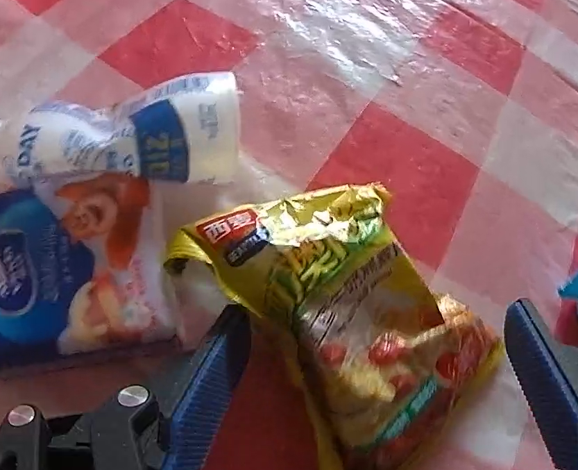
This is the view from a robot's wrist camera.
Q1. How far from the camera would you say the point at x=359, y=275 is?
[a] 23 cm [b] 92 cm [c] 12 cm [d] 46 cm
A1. c

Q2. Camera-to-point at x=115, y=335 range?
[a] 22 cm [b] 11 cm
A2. b

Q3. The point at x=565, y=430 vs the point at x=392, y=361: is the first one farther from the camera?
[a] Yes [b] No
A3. b

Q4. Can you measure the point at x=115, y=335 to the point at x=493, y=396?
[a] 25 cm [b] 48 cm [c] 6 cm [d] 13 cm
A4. d

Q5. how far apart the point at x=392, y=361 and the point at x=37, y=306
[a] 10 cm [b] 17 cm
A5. a

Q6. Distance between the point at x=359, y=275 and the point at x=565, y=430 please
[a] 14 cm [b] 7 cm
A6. b

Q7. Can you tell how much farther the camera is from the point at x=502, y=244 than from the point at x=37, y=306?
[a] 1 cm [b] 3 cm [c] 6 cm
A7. c

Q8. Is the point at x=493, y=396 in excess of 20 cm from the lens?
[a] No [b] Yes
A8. a

